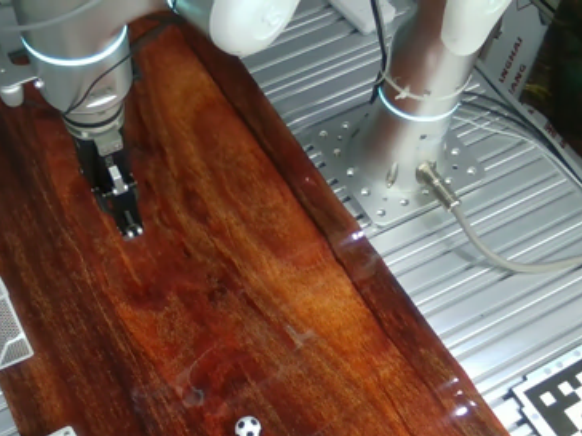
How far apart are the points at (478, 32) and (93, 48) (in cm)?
53.5
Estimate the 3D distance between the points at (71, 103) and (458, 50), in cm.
53.0
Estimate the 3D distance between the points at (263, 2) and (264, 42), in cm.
4.9
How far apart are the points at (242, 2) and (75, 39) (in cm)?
15.6
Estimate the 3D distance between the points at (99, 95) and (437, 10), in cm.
45.5
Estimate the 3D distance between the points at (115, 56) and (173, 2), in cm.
8.6
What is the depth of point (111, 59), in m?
0.702
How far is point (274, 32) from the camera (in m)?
0.663
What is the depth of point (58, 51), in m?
0.671
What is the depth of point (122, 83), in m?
0.743
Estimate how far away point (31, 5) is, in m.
0.628
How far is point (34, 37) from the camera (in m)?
0.664
